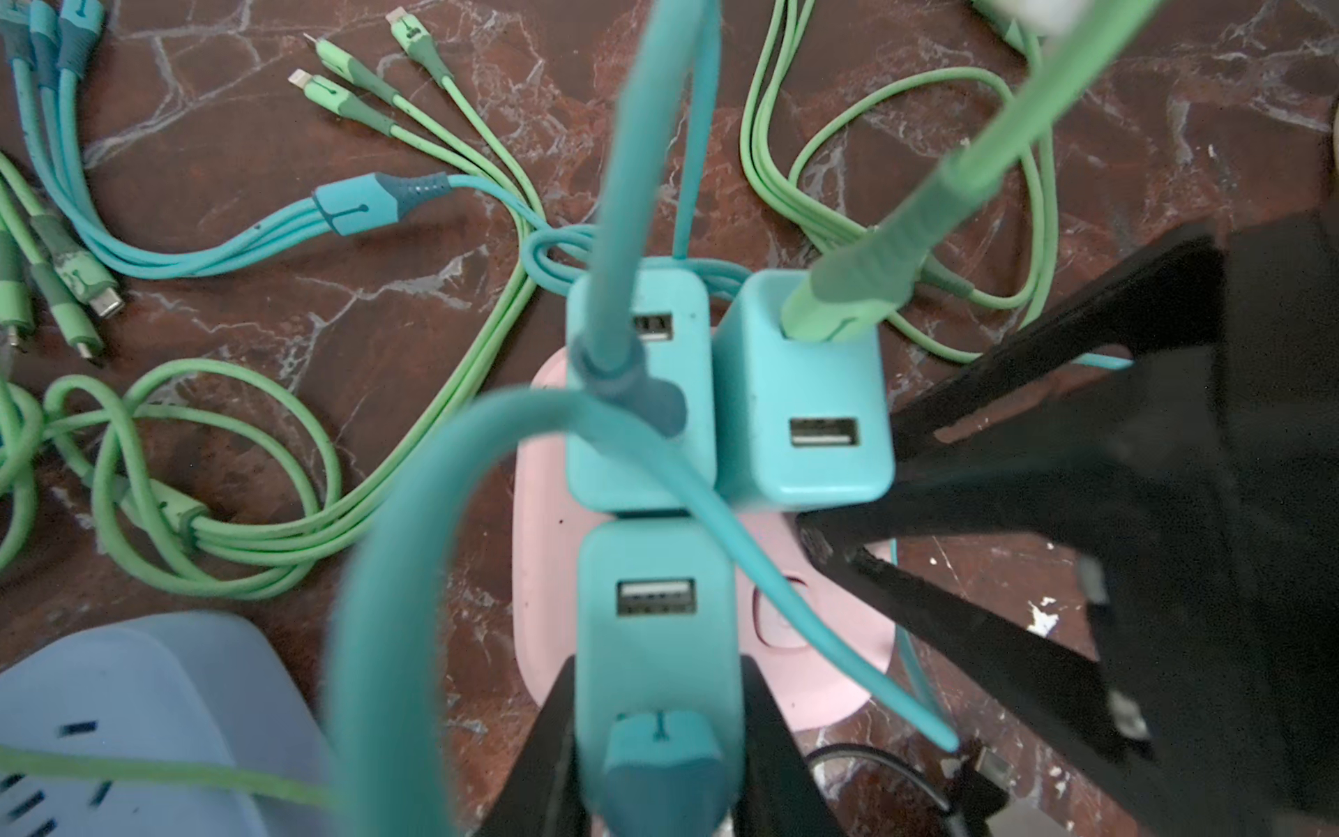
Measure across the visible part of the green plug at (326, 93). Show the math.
True size ≈ 4.0 cm
Edges: (291, 74), (391, 128)
Size in the image = √((391 − 291)² + (128 − 74)²) = 114 px
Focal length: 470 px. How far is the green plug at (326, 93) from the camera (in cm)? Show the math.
Depth = focal length × true size ÷ size in the image = 470 × 4.0 ÷ 114 = 16.5 cm
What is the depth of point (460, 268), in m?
0.165
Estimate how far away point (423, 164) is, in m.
0.173
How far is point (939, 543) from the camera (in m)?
0.154
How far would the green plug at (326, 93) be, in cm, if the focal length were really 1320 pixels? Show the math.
Depth = focal length × true size ÷ size in the image = 1320 × 4.0 ÷ 114 = 46.3 cm
